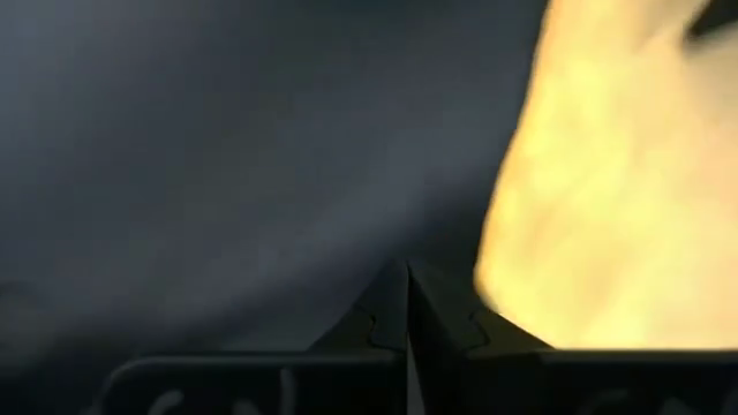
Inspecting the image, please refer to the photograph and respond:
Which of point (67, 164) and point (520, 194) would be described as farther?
point (67, 164)

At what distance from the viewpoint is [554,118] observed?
189 mm

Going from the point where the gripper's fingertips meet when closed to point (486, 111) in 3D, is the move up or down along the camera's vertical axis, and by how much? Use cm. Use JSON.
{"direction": "up", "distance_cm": 7.2}

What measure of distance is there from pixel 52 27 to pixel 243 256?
0.669 ft

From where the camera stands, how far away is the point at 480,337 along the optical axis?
2.43 inches

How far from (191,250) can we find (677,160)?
264 millimetres

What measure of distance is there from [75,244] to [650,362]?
0.977ft

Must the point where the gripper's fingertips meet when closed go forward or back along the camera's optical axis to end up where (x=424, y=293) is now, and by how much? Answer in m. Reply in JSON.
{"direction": "back", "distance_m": 0.029}

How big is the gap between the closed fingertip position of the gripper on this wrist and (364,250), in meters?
0.100

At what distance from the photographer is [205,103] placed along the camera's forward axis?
8.90 inches

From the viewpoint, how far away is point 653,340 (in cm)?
17.8

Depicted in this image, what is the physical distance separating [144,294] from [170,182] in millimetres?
71

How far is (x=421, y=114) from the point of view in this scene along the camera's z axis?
0.674ft

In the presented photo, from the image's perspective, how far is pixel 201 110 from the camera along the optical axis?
0.743 ft

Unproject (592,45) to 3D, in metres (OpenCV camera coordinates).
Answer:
(0.110, -0.083, 0.185)

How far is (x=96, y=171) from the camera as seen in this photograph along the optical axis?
0.778ft

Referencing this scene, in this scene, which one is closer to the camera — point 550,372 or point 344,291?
point 550,372

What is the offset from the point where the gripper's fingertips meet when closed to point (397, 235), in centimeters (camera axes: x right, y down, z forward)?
(0.4, -0.6, 9.6)

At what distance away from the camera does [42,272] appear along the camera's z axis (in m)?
0.242

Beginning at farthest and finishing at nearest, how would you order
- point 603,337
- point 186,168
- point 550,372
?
1. point 186,168
2. point 603,337
3. point 550,372

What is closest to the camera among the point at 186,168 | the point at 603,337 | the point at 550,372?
the point at 550,372

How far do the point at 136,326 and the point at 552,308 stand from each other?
0.242 meters

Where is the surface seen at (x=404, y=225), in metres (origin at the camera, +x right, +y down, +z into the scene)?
(0.018, 0.008, 0.205)

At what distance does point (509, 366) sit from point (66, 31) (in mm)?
326

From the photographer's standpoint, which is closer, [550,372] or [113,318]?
[550,372]

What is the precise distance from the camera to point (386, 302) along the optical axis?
0.075 m

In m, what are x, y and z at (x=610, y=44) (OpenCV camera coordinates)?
(0.119, -0.083, 0.184)
